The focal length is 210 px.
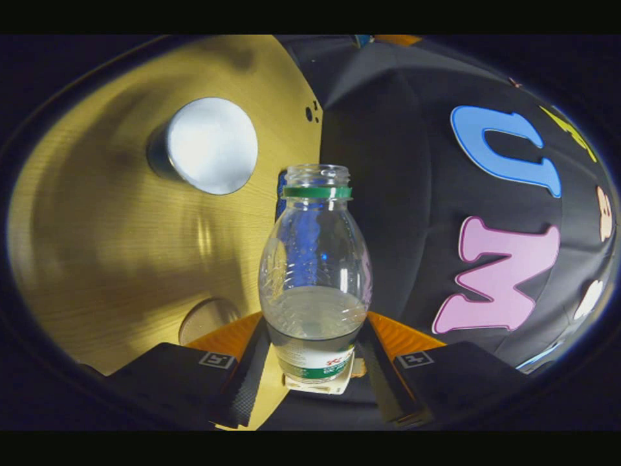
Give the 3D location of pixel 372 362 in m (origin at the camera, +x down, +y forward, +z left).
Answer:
(0.079, 0.085, -0.033)

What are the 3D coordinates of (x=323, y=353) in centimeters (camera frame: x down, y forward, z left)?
(8.0, 10.1, -0.8)

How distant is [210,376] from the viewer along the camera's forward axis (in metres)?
0.052

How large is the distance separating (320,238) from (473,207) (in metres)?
0.499

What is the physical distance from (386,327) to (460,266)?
462 millimetres

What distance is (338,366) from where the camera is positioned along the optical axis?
114 millimetres

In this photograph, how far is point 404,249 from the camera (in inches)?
18.98

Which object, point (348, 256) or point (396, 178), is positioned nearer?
point (348, 256)

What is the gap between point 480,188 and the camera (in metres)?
0.357

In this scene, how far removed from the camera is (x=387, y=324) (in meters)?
0.110

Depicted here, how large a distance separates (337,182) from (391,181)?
42.2cm

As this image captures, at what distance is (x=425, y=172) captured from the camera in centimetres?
40.4

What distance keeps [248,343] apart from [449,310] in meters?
0.575

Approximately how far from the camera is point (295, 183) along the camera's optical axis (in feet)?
0.316

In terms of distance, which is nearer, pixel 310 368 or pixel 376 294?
pixel 310 368

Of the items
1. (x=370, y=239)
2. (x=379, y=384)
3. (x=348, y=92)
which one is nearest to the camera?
(x=379, y=384)

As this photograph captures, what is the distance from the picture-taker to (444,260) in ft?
1.436
